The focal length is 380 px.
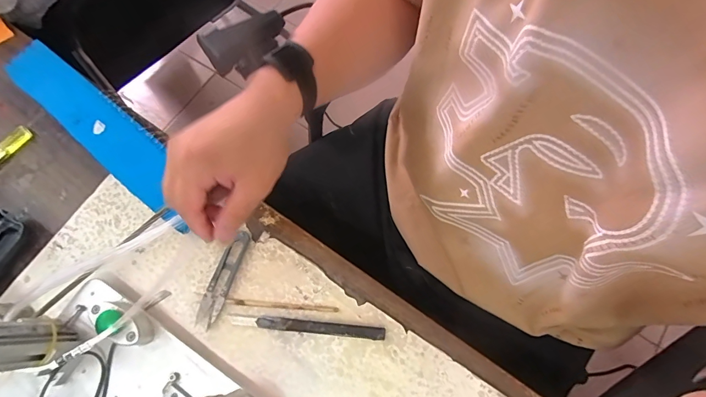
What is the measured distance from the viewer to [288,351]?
0.38 meters

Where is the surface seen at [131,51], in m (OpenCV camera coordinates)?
(-0.455, -0.301, 0.779)

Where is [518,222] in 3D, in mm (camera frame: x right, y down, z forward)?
(138, 20, 317)

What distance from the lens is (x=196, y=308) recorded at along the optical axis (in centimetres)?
39.1

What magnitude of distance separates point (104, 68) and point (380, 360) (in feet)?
2.49

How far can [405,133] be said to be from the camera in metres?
0.46

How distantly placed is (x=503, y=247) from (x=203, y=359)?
0.991 ft

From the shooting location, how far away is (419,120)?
404mm

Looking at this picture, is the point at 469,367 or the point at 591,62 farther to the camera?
the point at 469,367

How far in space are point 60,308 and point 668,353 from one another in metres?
0.62

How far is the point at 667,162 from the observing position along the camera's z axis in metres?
0.20

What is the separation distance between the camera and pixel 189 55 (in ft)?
4.38

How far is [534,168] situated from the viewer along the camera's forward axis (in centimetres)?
28.3

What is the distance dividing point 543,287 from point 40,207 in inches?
21.71

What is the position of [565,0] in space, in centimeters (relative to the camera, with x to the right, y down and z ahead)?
(11.4, -10.6, 20.3)

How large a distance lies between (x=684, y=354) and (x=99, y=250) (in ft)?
2.04

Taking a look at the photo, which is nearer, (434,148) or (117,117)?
(434,148)

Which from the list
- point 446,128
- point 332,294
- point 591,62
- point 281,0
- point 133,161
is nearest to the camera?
point 591,62

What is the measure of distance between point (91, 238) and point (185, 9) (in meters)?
0.62

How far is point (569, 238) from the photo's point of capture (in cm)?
29.3

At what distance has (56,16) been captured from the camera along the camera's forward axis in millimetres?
653

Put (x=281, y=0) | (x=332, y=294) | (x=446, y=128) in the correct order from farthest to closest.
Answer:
(x=281, y=0) > (x=332, y=294) > (x=446, y=128)

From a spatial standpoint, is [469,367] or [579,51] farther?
[469,367]
